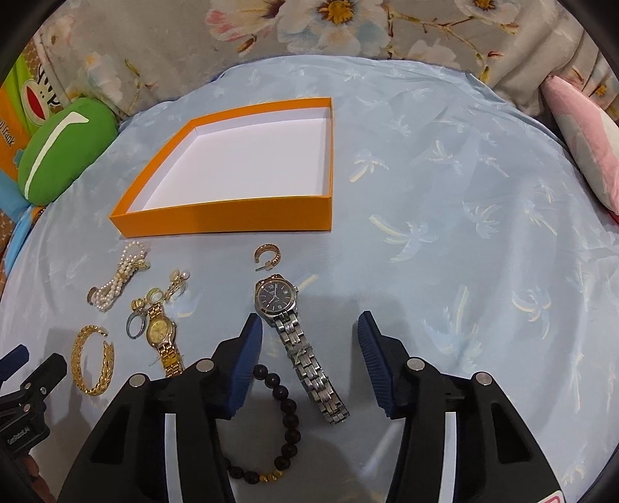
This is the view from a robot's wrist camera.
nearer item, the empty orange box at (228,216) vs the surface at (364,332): the surface at (364,332)
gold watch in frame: yes
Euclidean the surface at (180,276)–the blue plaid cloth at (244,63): not found
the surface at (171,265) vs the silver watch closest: the silver watch
